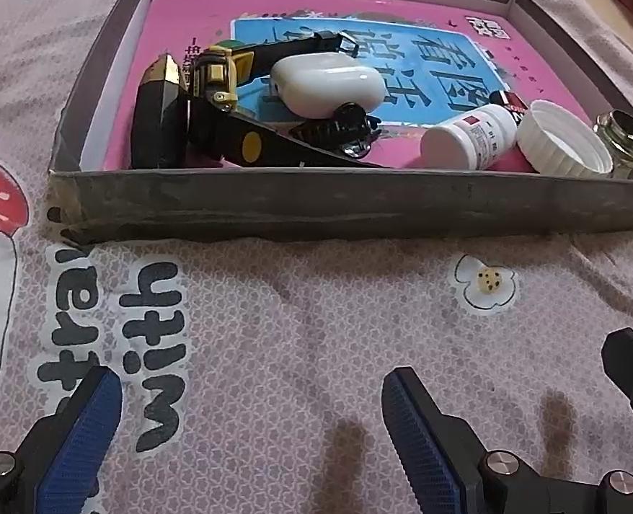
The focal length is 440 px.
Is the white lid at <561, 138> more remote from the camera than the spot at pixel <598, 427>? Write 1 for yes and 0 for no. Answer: 1
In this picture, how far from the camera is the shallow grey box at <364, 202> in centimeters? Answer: 16.1 cm.
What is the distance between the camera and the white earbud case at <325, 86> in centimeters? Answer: 17.1 cm.
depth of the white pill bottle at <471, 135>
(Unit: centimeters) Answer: 17.3 cm.
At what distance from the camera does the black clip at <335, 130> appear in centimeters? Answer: 17.7 cm.
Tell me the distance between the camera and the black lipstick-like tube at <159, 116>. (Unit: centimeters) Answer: 16.2 cm.
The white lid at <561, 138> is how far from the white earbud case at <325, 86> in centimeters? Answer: 11.8 cm.
